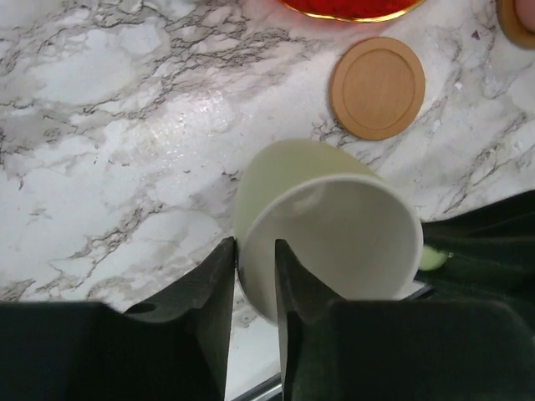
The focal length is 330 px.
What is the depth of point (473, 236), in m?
0.15
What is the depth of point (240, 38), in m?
0.28
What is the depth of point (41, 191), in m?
0.29
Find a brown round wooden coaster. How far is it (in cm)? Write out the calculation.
Position in the image: (378, 83)
Edges: (377, 38), (377, 139)
Apparent size = 139 - 38 = 101 px
Actual size: about 8.9 cm
Distance = focal length * actual size / apparent size = 330 * 8.9 / 101 = 29.1 cm
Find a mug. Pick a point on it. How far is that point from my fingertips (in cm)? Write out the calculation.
Where the fingertips would meet: pixel (255, 246), depth: about 14.9 cm
Mug: pixel (363, 248), depth: about 18.0 cm
Forward = object depth - fingertip depth = 18.0 - 14.9 = 3.1 cm
Right of the fingertips: about 5.8 cm
Down from the fingertips: about 0.5 cm
Distance = sqrt(forward^2 + right^2 + down^2) = sqrt(3.1^2 + 5.8^2 + 0.5^2) = 6.6 cm
